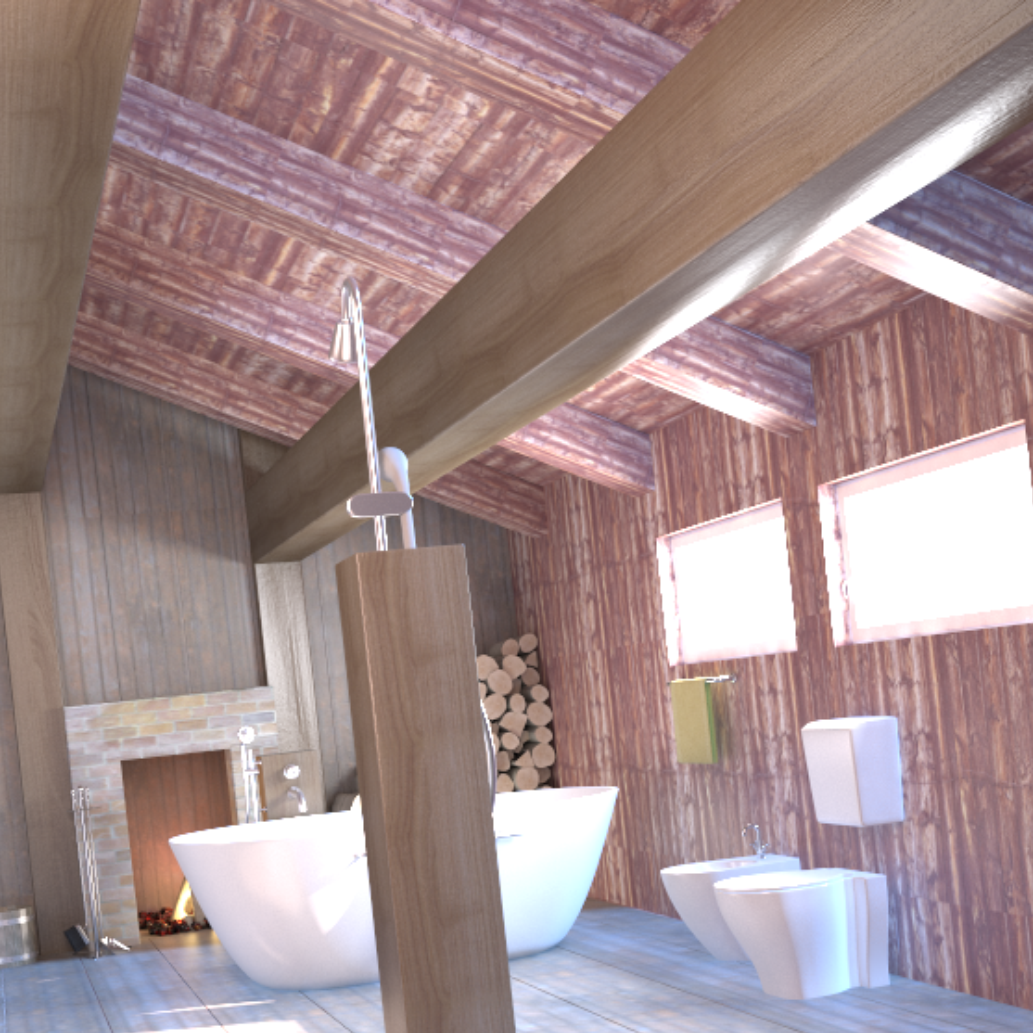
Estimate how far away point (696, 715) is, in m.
6.995
